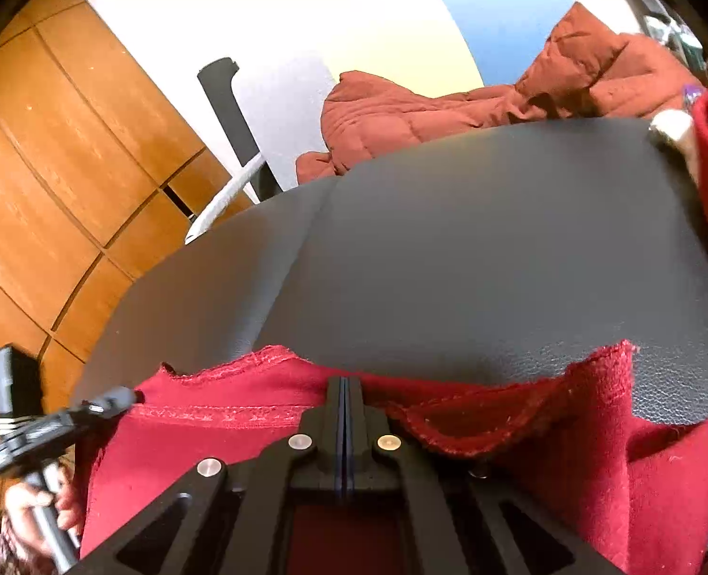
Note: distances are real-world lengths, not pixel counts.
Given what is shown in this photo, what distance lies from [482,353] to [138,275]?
3.962ft

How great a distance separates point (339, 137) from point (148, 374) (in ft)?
1.70

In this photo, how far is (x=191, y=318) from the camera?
29.7cm

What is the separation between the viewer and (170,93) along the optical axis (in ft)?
3.28

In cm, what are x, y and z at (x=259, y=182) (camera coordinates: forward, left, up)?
(106.8, 37.1, 42.2)

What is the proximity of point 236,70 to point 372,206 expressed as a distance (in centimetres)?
110.9

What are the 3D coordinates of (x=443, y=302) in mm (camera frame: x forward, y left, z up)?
(155, -49, -8)

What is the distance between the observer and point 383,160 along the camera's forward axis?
0.30 m

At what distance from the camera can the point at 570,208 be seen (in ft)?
0.47

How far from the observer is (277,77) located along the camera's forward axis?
28.49 inches

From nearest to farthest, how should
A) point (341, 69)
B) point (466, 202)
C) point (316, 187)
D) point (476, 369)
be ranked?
point (476, 369) → point (466, 202) → point (316, 187) → point (341, 69)

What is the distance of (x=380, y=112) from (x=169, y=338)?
1.727 feet

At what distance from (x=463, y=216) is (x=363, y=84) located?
530mm

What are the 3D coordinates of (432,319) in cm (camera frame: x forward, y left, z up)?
(15.1, -4.2, -1.7)

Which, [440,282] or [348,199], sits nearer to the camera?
[440,282]

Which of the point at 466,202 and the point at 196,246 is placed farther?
the point at 196,246

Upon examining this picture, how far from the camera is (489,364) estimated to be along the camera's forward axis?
0.12 metres

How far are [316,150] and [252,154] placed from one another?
344 millimetres

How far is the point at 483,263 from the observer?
156 mm

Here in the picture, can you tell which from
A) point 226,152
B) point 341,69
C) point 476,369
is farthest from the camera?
point 226,152

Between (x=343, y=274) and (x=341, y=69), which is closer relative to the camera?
(x=343, y=274)

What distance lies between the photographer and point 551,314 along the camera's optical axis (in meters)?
0.12

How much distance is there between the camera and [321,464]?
0.07m
